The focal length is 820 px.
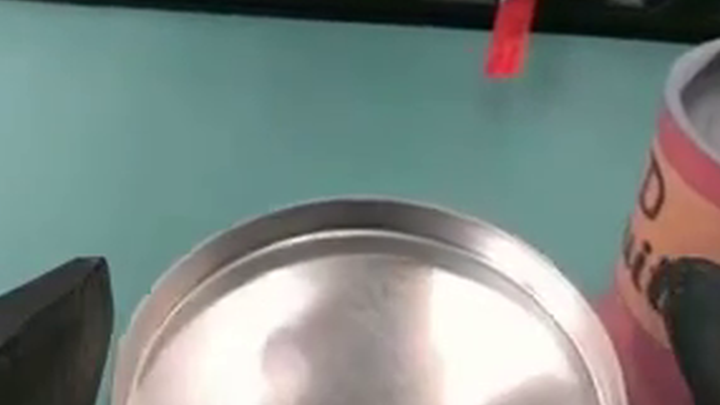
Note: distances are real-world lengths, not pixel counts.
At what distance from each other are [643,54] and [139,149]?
203mm

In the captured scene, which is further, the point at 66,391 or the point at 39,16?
the point at 39,16

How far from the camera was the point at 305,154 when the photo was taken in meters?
0.28

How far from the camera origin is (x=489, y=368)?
0.11 m

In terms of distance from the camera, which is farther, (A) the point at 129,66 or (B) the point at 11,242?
(A) the point at 129,66

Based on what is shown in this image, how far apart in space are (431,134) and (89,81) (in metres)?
0.14

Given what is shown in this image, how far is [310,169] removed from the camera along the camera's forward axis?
27.9cm

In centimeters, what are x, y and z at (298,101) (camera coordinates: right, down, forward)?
(-2.4, -3.8, 30.6)

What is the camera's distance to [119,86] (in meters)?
0.31

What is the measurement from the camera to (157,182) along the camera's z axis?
0.27m

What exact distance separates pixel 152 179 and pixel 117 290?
0.160 feet

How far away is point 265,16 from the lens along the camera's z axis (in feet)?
1.15

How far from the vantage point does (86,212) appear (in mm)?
262

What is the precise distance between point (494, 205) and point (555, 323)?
0.16 m

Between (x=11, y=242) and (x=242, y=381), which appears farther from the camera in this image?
(x=11, y=242)

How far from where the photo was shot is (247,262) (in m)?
0.12

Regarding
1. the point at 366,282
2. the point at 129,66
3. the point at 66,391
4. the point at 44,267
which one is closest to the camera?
the point at 66,391

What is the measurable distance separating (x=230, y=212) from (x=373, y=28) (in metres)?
0.12

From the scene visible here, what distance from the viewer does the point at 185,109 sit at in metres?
0.30

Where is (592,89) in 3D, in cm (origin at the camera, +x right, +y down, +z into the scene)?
(8.9, -4.4, 31.6)

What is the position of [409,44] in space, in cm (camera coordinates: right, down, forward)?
(2.0, -6.6, 33.6)

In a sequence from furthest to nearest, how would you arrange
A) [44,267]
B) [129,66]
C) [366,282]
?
[129,66]
[44,267]
[366,282]

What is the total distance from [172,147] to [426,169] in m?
0.09
